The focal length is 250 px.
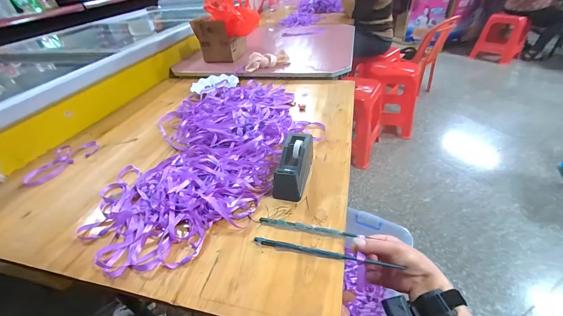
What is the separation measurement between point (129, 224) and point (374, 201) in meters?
1.247

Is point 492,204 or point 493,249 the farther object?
point 492,204

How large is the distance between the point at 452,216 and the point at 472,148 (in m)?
0.774

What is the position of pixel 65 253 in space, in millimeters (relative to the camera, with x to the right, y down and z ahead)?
(-391, 173, 447)

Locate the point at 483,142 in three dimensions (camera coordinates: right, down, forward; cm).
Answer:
(141.7, -10.5, 172.5)

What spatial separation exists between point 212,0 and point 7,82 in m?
1.596

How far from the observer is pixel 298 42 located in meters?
1.392

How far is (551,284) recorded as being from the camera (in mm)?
959

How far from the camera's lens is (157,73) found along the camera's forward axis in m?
1.124

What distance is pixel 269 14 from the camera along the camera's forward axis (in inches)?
87.39

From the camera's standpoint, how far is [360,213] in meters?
1.033

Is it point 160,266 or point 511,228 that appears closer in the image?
point 160,266

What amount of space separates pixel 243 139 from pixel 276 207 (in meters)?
0.208

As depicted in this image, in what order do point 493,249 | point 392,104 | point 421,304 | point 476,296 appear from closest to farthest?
point 421,304 → point 476,296 → point 493,249 → point 392,104

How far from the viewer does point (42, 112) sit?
695 millimetres

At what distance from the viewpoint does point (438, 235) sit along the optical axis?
1.195 metres

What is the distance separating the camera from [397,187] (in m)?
1.441

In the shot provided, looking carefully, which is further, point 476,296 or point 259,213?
point 476,296

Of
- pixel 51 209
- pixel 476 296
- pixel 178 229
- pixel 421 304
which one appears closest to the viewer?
pixel 421 304

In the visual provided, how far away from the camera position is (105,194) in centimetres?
55.1

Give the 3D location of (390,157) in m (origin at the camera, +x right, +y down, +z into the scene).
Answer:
(0.734, -0.004, 1.661)

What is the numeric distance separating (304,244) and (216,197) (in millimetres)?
193

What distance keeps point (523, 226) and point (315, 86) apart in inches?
47.12
